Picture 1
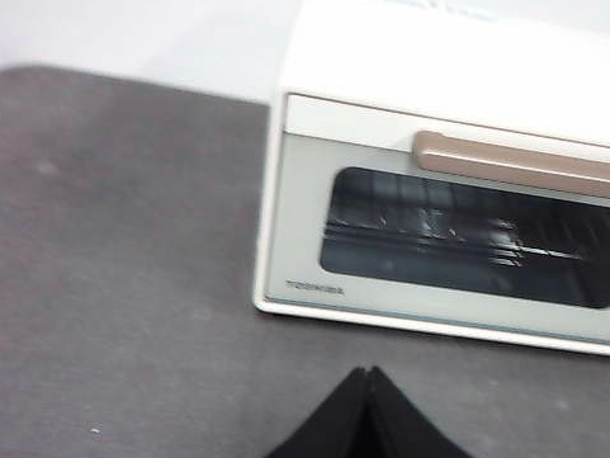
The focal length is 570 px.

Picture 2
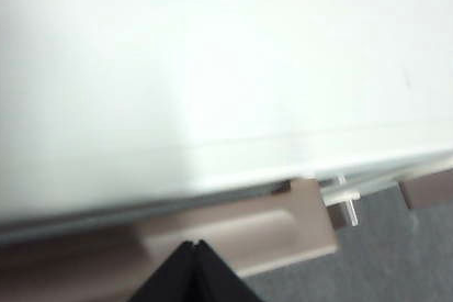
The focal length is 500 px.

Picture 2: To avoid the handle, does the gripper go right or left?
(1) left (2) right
2
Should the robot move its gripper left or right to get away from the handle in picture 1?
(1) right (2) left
2
